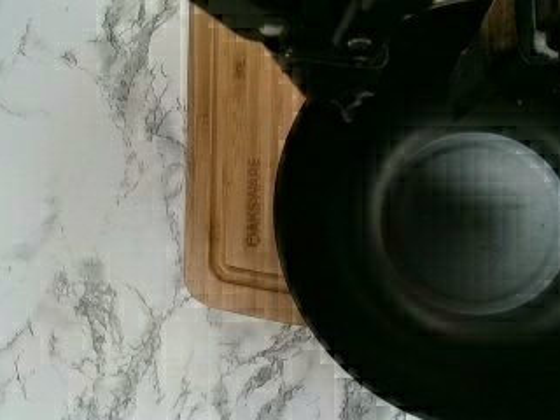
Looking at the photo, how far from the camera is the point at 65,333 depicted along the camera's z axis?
341mm

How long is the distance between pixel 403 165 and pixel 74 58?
231mm

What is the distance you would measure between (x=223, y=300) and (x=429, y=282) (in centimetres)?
10.9

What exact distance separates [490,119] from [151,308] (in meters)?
0.218

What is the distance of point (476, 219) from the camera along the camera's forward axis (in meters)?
0.264

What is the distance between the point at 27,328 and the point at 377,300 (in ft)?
0.742

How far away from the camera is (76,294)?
13.47 inches

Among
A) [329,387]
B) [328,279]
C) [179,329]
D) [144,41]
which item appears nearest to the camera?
[328,279]

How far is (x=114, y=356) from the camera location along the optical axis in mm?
330

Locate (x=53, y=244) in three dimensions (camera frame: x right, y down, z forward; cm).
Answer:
(-14.3, 2.2, 35.1)

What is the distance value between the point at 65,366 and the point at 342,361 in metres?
0.204

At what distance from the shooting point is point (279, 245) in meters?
0.221

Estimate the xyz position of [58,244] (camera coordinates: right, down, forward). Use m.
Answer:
(-0.139, 0.021, 0.350)

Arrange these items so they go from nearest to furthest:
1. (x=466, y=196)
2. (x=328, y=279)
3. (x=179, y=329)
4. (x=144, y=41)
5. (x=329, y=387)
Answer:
(x=328, y=279) < (x=466, y=196) < (x=329, y=387) < (x=179, y=329) < (x=144, y=41)

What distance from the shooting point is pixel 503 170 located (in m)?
0.264

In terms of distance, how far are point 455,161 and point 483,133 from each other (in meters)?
0.019

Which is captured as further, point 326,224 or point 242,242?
point 242,242

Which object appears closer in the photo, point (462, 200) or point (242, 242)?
point (462, 200)

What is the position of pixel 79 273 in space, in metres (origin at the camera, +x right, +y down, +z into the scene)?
(-0.124, 0.040, 0.343)

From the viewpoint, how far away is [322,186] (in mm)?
254

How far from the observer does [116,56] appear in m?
0.355

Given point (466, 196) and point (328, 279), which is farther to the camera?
point (466, 196)

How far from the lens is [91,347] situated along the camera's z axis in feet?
1.100
